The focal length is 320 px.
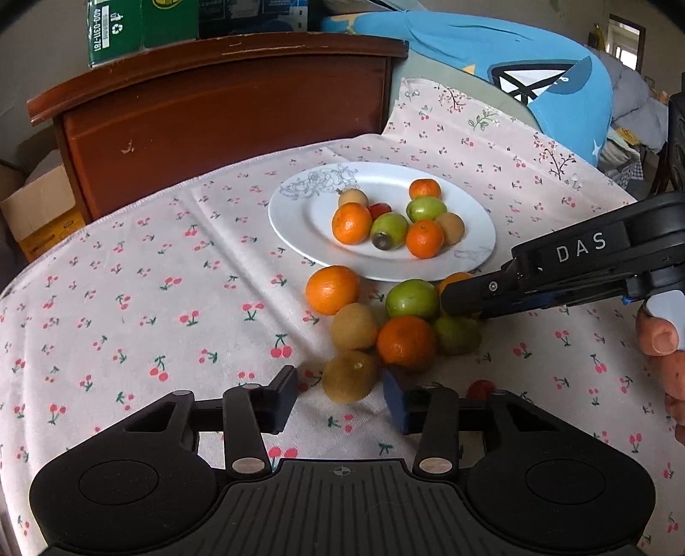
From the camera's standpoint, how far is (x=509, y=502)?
0.04m

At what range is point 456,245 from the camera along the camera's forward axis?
0.815 feet

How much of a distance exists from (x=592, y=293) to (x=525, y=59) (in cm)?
32.7

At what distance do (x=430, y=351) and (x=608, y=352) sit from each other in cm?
15.9

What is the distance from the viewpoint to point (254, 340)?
18.4 centimetres

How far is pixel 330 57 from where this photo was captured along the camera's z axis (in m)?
0.33

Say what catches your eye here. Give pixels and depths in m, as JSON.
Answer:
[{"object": "white plate", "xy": [300, 223], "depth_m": 0.256}, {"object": "blue cushion", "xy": [514, 56], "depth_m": 0.261}, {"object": "brown wooden cabinet", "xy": [223, 107], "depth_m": 0.292}, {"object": "green fruit", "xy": [412, 298], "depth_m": 0.182}, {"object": "brown kiwi", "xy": [349, 377], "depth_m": 0.147}, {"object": "small red tomato", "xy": [480, 389], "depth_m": 0.154}]

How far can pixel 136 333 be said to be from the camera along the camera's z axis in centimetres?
18.1

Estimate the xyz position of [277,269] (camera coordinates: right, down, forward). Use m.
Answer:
(-0.047, -0.019, 0.228)

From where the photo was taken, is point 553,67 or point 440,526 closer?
point 440,526

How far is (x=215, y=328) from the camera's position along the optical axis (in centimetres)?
18.9

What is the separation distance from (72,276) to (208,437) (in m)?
0.21

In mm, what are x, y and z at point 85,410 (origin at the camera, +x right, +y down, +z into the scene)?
(-153, 68, 135)

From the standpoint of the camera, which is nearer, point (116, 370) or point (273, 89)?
point (116, 370)

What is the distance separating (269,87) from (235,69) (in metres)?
0.05

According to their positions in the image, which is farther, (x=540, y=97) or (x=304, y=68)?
(x=304, y=68)

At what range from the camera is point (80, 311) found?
0.19 m

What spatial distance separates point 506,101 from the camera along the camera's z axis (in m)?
0.30
